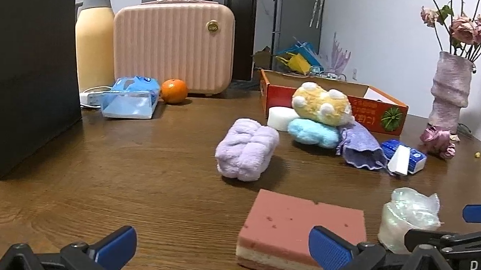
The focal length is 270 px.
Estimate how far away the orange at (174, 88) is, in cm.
61.3
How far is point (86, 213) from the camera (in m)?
0.249
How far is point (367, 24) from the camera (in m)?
1.594
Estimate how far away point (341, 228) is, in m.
0.201
